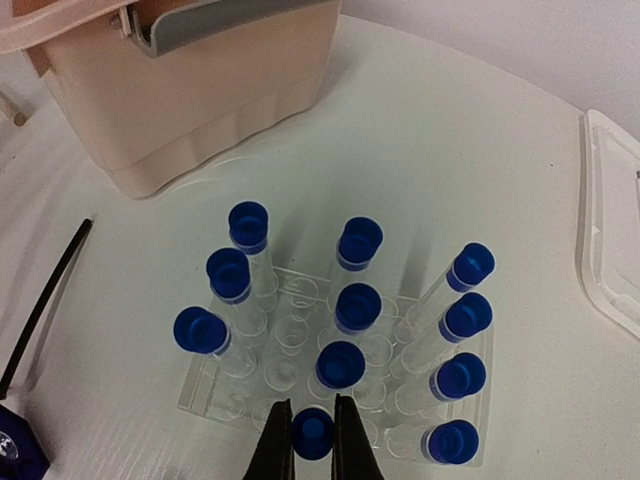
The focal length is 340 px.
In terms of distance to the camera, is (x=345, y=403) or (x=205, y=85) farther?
(x=205, y=85)

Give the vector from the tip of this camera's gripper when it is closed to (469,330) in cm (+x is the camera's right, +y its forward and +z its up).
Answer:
(4.9, 0.3, 2.4)

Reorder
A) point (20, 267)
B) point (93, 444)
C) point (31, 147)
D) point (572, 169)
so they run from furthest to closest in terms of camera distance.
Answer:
point (572, 169) → point (31, 147) → point (20, 267) → point (93, 444)

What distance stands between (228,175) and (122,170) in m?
0.074

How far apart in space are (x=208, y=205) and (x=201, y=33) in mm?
122

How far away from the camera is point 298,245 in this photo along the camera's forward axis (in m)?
0.204

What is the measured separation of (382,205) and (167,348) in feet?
0.520

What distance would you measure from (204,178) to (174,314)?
0.317 ft

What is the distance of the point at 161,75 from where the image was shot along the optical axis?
141 mm

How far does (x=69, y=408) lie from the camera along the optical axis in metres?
0.140

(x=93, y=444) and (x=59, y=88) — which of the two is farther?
(x=93, y=444)

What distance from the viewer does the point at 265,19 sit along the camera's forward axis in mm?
154

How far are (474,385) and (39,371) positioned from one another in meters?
0.218

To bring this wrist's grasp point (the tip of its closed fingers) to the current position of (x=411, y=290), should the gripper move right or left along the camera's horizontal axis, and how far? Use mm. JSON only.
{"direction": "right", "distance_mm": 58}

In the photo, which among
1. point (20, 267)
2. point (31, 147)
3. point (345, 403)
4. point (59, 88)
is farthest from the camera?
point (31, 147)

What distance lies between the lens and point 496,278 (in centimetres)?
20.2

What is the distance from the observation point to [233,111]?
0.202 m

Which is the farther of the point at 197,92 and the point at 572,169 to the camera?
the point at 572,169

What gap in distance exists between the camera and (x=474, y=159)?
256mm

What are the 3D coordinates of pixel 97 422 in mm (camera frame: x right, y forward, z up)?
(-114, 139, -96)

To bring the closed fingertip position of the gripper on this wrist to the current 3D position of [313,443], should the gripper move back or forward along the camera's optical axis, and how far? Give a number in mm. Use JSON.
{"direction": "back", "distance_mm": 17}

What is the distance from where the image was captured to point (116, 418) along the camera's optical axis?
0.142m

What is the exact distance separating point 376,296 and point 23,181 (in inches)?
11.58

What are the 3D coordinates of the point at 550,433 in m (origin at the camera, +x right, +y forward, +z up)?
(0.143, 0.149, -0.116)

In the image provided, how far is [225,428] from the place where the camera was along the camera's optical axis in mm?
148

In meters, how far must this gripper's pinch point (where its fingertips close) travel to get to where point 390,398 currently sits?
0.083

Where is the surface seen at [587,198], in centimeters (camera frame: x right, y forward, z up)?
(25.1, 24.3, 3.8)
